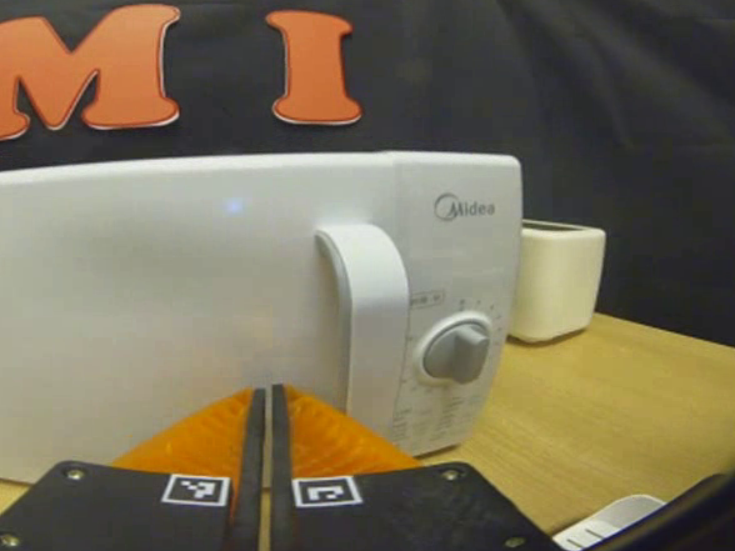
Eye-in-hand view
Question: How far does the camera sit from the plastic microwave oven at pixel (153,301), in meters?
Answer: 0.123

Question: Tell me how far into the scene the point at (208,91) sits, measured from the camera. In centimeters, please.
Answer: 53.4

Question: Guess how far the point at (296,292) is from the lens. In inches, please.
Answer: 5.6

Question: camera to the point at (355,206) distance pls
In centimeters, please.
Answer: 14.2

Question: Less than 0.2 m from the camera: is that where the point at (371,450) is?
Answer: Yep.

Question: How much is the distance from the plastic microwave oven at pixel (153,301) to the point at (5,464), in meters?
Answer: 0.144

